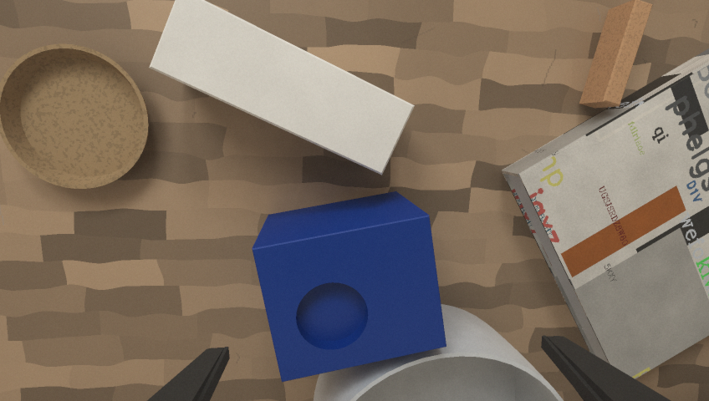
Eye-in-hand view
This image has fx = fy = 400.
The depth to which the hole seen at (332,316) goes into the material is 0.7 cm.
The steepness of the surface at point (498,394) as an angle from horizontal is 0 degrees.
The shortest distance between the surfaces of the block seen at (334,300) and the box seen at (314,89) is 1.7 cm.
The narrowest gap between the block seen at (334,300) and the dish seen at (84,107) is 6.8 cm.
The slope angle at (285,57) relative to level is 0 degrees.
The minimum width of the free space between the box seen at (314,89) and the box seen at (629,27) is 10.7 cm.
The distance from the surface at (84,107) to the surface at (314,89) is 12.0 cm.
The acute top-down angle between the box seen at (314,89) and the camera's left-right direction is 25 degrees.
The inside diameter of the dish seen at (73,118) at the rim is 6.3 cm.
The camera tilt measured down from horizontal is 78 degrees.
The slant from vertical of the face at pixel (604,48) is 0 degrees.
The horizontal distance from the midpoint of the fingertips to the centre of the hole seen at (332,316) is 1.8 cm.
